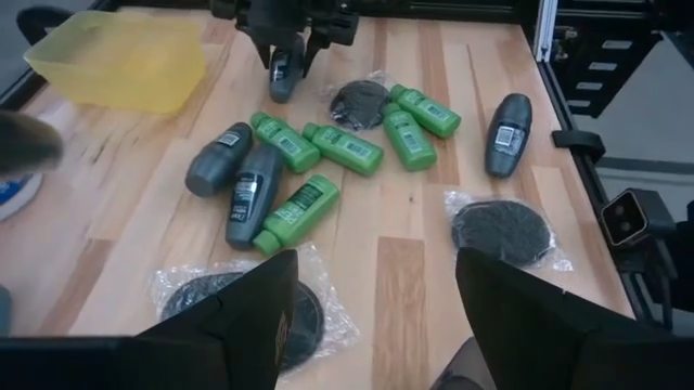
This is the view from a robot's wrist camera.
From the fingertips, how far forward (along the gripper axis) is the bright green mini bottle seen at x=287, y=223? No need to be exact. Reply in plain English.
To be level with the bright green mini bottle seen at x=287, y=223, the gripper must still advance 21 centimetres.
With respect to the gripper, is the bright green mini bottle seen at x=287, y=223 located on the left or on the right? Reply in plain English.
Aligning the TCP with the bright green mini bottle seen at x=287, y=223 requires a shift to the left.
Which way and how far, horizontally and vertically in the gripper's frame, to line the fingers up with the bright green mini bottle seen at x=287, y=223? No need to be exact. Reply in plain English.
To line the gripper up with the bright green mini bottle seen at x=287, y=223 in its own frame, it should move 7 centimetres to the left and 8 centimetres down.
